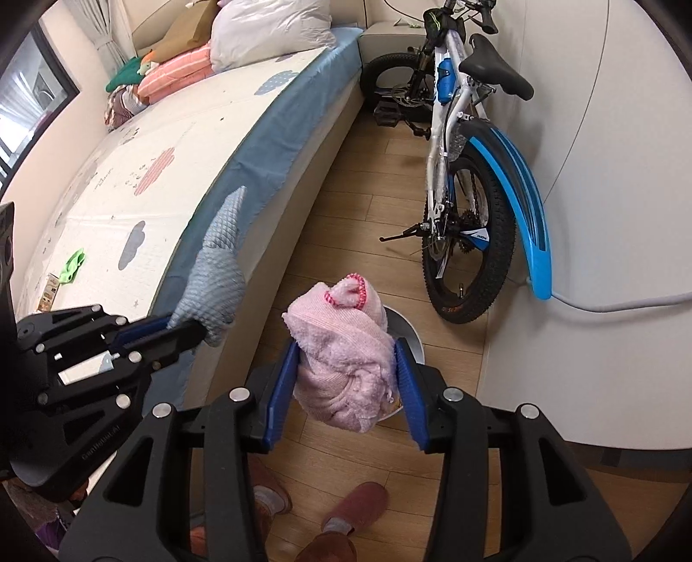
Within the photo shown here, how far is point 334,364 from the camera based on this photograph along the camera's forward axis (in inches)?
3.94

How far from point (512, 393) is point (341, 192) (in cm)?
86.8

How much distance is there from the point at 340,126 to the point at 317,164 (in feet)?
0.80

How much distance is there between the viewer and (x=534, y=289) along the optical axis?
0.27m

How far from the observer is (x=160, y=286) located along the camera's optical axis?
12.63 inches

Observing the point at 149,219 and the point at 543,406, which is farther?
the point at 149,219

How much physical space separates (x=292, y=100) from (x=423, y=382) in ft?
2.27

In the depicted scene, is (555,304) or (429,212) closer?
(555,304)

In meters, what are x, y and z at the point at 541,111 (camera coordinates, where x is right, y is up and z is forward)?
(0.391, 0.332, 0.342)

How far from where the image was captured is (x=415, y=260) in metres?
0.81

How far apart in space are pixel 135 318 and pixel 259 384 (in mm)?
361

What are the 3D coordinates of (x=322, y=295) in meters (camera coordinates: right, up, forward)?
(-0.010, -0.007, 0.112)

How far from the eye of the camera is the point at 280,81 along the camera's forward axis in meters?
0.55

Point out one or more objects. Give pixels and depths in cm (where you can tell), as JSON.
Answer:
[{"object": "bed", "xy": [173, 173], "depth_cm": 45.1}, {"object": "small carton", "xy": [50, 294]}, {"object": "green scrap", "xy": [74, 264]}]

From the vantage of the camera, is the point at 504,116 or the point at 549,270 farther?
the point at 504,116

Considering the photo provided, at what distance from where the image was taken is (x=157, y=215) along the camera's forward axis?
15.57 inches

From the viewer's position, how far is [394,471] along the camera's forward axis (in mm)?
564

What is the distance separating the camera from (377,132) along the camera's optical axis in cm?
111.6
